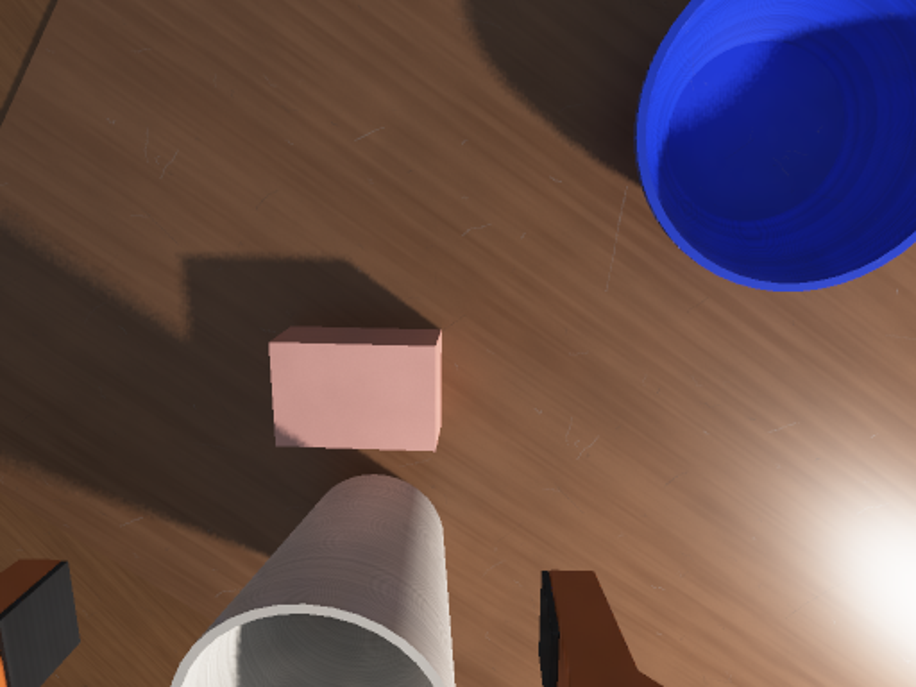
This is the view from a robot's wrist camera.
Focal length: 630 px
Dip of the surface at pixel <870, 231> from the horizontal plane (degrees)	72°
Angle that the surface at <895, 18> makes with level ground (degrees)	69°
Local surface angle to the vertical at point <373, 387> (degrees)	90°
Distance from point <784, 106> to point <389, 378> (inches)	6.8 inches
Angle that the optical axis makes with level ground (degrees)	75°
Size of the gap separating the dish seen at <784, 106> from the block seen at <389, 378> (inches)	3.5 inches
